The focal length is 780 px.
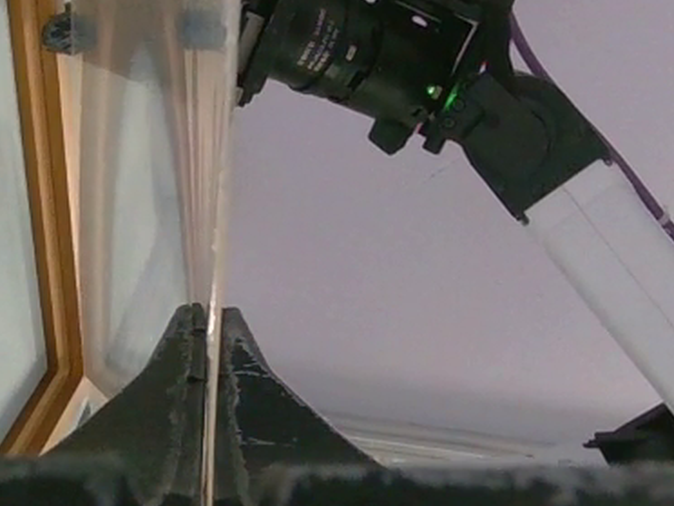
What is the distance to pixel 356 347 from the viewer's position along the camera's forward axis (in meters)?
0.829

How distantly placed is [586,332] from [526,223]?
0.393 m

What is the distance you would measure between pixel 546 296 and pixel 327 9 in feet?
1.542

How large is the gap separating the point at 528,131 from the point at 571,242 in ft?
0.212

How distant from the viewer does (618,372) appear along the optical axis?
82.6cm

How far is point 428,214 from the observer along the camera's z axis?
0.733 metres

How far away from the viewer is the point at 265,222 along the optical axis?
746 millimetres

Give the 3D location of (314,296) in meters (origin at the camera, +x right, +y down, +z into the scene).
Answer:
(-0.026, 0.043, 0.795)

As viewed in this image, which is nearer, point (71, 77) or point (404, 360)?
point (71, 77)

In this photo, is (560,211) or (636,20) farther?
(636,20)

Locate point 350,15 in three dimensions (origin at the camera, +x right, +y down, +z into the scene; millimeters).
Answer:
(6, -120, 393)

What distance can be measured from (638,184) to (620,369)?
16.62 inches

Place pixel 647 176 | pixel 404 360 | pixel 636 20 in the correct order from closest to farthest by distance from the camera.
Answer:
pixel 636 20 → pixel 647 176 → pixel 404 360

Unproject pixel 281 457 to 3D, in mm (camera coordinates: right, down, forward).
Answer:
(-6, 21, 79)

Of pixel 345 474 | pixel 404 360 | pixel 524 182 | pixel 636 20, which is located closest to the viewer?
pixel 345 474

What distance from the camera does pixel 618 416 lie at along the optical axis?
2.810 ft

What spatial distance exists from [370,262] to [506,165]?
1.144 feet

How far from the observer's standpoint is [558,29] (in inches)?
24.09

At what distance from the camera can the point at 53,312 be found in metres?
0.417

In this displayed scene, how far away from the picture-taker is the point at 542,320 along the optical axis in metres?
0.793

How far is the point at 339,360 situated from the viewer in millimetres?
840

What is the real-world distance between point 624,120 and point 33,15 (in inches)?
18.87
